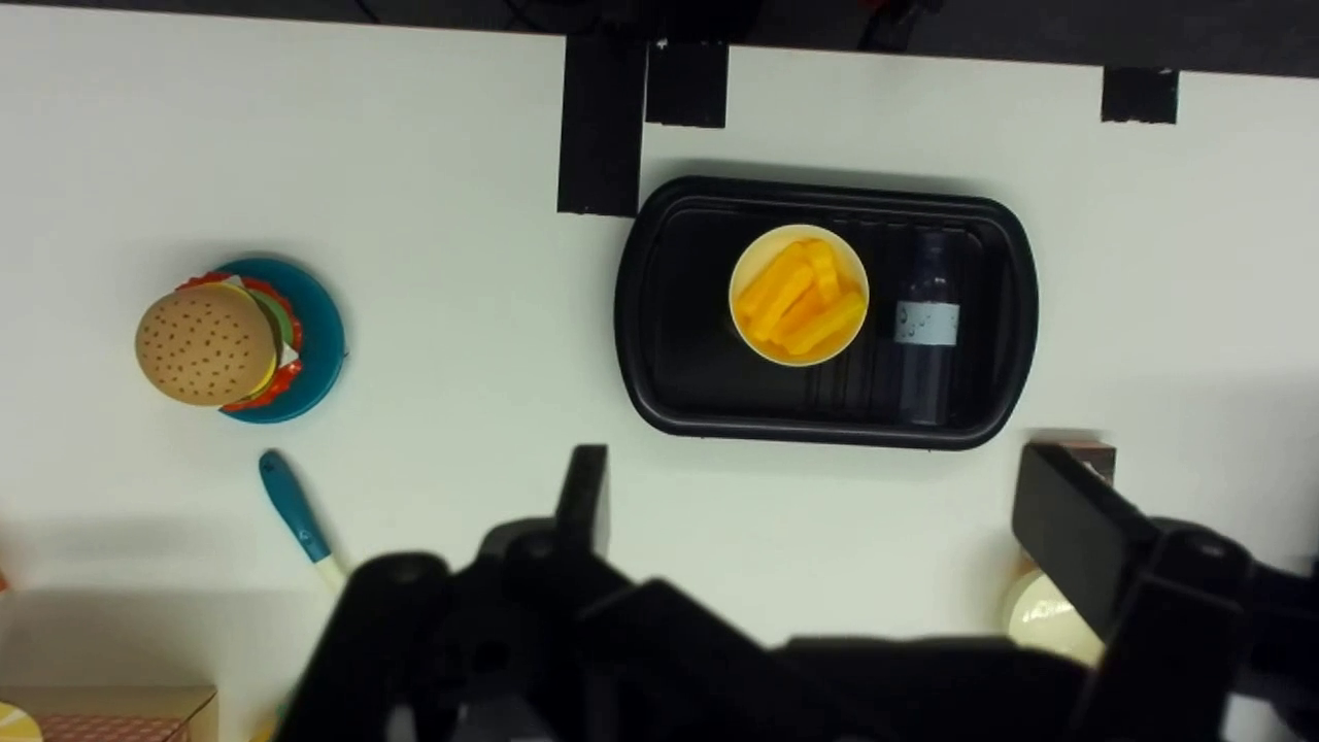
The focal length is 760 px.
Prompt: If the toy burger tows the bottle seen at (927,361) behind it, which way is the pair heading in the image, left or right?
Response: left

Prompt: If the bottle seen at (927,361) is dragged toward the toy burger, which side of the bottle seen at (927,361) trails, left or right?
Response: right

